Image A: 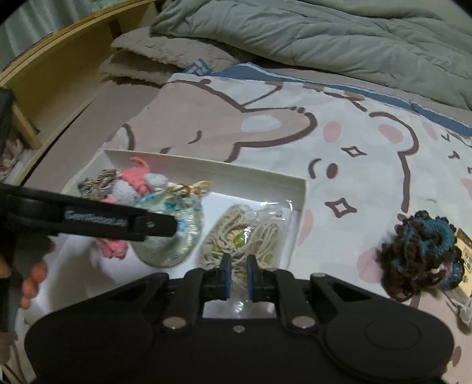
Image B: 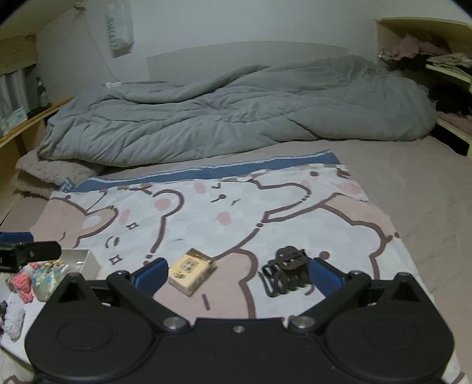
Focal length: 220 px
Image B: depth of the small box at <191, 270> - 339 millimetres
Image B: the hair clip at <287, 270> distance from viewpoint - 301 millimetres
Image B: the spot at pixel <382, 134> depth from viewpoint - 706 millimetres
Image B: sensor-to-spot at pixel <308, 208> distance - 455 millimetres
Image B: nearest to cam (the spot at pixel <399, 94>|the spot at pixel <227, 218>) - the spot at pixel <227, 218>
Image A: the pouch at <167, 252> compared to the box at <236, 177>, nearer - the pouch
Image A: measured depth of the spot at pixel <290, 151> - 291 millimetres
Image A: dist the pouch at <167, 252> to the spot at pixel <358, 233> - 197 millimetres
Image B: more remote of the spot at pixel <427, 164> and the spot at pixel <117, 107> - the spot at pixel <117, 107>
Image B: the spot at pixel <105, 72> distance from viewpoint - 947 millimetres
